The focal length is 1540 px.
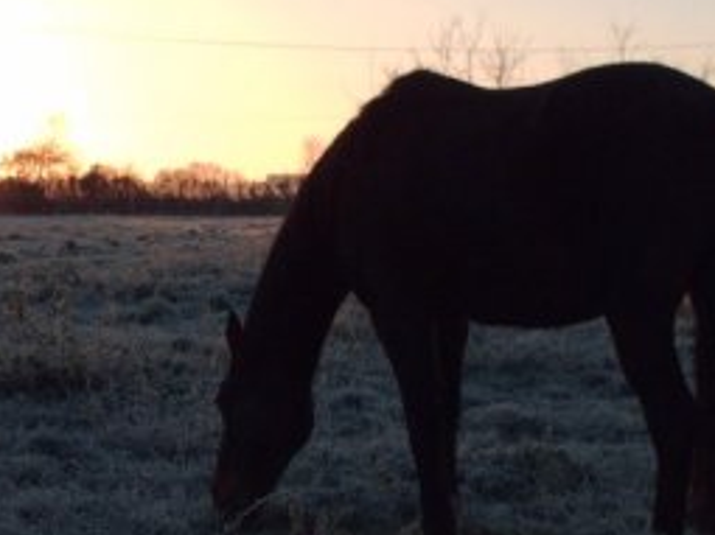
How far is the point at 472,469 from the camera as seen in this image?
8663mm

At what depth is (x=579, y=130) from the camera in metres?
6.42

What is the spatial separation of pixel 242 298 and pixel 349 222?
9.66m

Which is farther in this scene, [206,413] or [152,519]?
[206,413]

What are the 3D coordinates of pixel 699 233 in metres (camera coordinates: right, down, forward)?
(1.35, -0.13, 6.19)

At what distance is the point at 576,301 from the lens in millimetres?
6607

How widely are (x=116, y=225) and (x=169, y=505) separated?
27.1 m

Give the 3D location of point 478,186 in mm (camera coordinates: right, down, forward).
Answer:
(519, -350, 6714)

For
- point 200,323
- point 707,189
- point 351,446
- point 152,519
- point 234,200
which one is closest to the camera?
point 707,189

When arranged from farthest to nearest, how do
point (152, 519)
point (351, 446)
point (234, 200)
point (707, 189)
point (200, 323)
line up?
point (234, 200), point (200, 323), point (351, 446), point (152, 519), point (707, 189)

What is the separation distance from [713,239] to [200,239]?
2178 cm

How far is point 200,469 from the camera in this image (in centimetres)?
864

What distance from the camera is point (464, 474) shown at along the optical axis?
8511 millimetres

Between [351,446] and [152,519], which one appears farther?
[351,446]

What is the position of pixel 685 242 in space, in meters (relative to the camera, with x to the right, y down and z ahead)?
(1.29, -0.10, 6.17)

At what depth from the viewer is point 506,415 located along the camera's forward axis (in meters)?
10.2

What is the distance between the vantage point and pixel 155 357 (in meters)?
12.2

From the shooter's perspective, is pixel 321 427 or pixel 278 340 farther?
pixel 321 427

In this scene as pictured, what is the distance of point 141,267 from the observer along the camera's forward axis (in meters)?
20.3

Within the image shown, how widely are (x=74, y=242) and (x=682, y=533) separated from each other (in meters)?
21.1

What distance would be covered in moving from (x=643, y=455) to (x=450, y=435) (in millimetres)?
2295

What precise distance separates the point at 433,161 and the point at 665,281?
4.13 ft

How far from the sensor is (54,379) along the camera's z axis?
10697 mm
